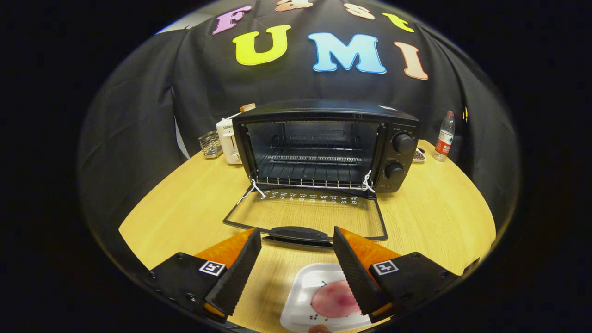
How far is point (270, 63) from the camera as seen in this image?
530 millimetres

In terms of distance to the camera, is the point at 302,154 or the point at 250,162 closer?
the point at 250,162

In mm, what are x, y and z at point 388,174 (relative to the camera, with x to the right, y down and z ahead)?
(166, 4, 251)

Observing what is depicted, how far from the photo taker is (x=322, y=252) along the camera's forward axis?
0.20 meters

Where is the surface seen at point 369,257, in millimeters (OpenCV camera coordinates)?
(48, 67, 80)

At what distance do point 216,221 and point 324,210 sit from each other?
0.23 meters

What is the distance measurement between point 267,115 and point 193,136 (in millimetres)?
870

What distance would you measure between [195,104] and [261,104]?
0.45m

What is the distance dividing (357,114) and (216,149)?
516mm

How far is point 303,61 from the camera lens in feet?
1.69

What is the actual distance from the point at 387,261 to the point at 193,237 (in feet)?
1.11

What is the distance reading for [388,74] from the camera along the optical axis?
18.89 inches

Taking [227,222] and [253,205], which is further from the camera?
[253,205]

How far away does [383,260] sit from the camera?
0.239 ft

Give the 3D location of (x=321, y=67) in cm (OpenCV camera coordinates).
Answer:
(9.9, -54.7, 52.6)

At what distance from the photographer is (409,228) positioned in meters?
0.21

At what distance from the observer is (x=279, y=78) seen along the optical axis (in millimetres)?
577

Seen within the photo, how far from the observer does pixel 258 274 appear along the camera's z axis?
174 mm

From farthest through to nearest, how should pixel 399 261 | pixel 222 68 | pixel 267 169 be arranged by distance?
pixel 222 68 > pixel 267 169 > pixel 399 261

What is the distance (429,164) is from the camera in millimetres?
374

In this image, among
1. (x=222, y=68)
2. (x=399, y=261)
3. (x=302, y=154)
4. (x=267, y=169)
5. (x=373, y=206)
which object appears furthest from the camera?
(x=222, y=68)

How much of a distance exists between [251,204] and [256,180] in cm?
6.3

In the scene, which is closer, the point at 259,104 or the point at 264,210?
the point at 264,210
